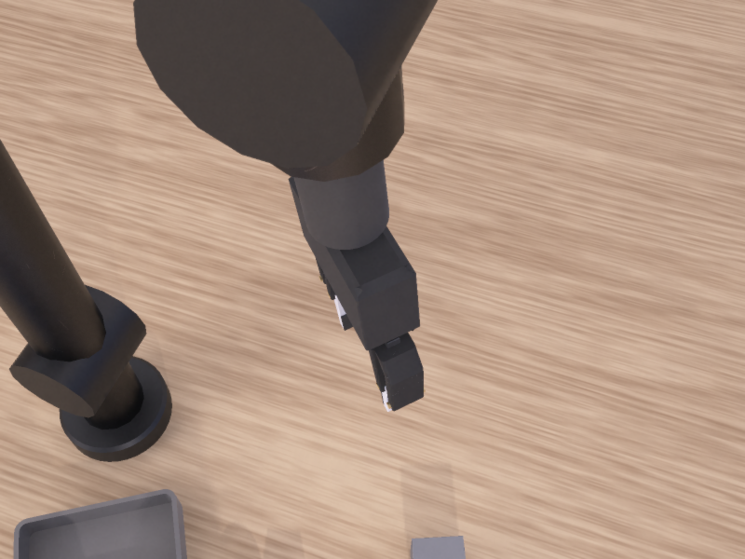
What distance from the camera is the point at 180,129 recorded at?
3.847 feet

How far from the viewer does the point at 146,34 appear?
0.29 meters

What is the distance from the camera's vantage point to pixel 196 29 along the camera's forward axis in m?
0.28

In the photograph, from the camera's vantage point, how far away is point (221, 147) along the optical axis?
1.15 metres

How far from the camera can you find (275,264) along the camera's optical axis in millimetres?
1039

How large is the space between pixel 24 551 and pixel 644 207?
85.8 centimetres

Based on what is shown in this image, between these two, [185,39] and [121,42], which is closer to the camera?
[185,39]

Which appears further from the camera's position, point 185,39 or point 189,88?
point 189,88

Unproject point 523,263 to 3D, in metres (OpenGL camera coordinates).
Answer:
(0.195, 0.021, -1.037)

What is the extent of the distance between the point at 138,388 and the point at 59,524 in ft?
0.53

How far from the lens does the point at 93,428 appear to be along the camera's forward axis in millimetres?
877

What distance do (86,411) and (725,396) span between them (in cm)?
70.4

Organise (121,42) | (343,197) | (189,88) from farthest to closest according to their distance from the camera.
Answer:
(121,42) → (343,197) → (189,88)

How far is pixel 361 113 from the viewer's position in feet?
0.91

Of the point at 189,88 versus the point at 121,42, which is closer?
the point at 189,88

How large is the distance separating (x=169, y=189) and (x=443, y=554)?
2.031 feet

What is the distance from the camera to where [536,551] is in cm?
83.5

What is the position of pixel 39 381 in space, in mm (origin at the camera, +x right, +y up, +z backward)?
(-315, -96, -760)

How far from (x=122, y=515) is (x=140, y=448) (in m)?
0.07

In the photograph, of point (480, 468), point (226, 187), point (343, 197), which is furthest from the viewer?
point (226, 187)

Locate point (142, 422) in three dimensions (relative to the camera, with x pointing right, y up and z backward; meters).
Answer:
(-0.252, -0.157, -0.881)

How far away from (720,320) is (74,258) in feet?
2.69

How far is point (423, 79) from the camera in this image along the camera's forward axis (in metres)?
1.23
